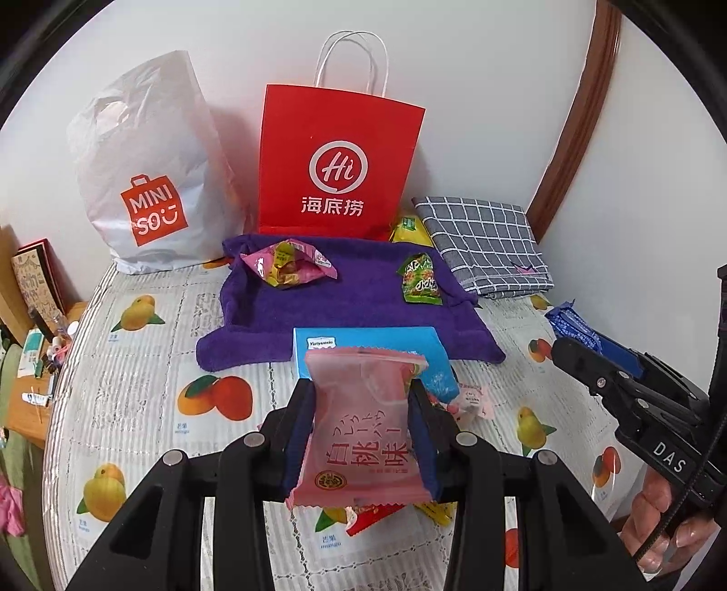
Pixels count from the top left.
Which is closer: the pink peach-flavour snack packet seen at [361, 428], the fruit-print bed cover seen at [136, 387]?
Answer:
pink peach-flavour snack packet
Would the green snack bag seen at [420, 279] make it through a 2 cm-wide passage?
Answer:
no
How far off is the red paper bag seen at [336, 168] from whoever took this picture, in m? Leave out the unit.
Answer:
0.359
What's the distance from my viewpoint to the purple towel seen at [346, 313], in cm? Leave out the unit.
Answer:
37.1
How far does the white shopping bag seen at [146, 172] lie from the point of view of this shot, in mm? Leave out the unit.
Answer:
238
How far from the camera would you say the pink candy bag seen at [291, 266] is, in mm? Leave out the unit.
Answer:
344
